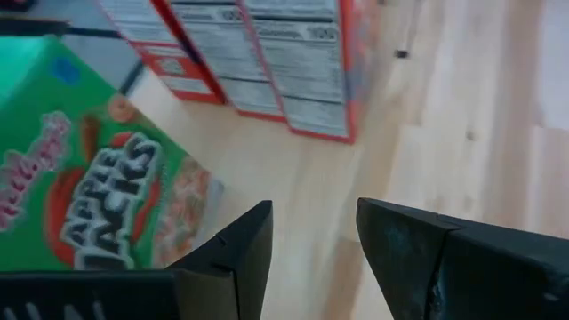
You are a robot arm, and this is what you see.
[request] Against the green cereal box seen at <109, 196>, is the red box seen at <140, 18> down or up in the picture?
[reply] Up
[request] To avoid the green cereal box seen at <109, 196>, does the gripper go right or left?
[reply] Right
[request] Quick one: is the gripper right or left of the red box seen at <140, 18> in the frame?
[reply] Right
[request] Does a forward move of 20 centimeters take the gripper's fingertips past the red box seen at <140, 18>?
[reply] Yes
